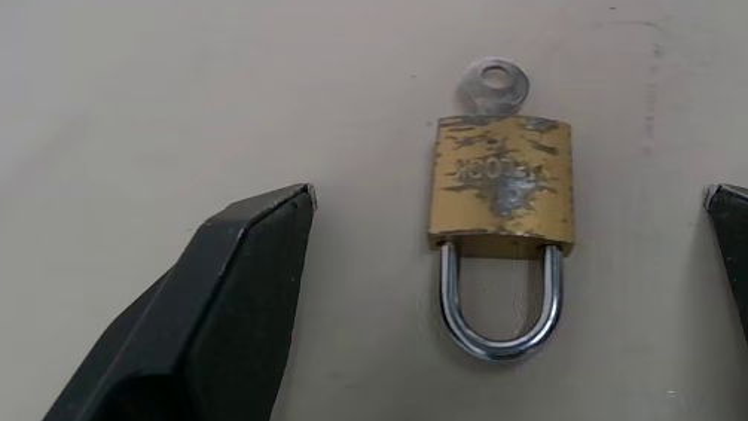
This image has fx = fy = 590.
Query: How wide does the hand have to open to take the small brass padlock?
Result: About 0.8 inches
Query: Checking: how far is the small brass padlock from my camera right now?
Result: About 3.5 inches
